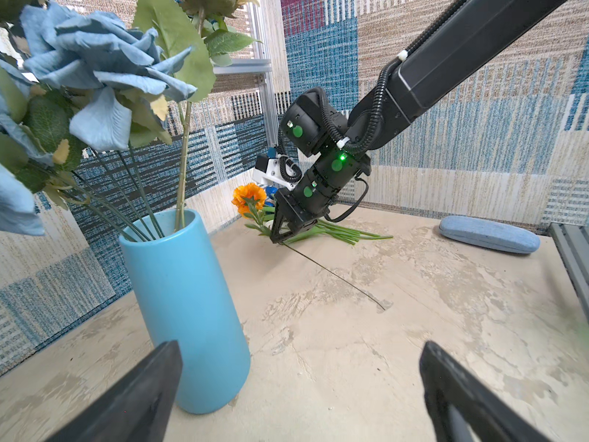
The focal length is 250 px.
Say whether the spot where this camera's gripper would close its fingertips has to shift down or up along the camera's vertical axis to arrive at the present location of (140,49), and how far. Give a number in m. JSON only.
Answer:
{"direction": "up", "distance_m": 0.149}

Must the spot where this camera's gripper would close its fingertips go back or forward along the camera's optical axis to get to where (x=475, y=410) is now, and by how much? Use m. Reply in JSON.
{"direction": "back", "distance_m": 0.026}

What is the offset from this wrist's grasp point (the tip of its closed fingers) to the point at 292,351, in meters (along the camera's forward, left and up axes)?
(0.262, 0.003, -0.124)

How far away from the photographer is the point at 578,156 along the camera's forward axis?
0.466 metres

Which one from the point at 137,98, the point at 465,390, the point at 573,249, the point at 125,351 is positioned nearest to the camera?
the point at 465,390

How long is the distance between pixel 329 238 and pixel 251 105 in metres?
0.464

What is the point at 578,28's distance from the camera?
39.9cm

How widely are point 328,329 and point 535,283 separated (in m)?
0.346

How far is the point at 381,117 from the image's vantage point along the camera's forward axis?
289 millimetres

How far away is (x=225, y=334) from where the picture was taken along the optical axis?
0.281 m

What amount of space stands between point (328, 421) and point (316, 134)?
329mm

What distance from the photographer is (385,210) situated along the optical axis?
2.429ft

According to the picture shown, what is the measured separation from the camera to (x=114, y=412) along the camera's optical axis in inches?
2.50

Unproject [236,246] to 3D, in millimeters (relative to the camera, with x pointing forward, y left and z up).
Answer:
(617, 145, -58)

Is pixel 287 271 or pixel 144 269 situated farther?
pixel 287 271

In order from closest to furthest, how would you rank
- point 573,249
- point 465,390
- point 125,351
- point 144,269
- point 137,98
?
point 465,390, point 137,98, point 144,269, point 125,351, point 573,249

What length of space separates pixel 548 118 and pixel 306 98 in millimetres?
492

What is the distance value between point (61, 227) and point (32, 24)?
1.389 ft

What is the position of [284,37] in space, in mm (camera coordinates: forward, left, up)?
(682, 27, 482)

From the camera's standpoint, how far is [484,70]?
19.02 inches

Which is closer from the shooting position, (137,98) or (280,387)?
(137,98)

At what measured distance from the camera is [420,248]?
51.5cm

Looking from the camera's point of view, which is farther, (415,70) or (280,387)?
(280,387)

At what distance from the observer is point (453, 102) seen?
535mm

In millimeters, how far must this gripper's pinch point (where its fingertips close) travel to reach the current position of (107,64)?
185

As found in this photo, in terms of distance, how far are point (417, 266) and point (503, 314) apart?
139 mm

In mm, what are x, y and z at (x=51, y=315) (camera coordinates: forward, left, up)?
(452, 433, -157)
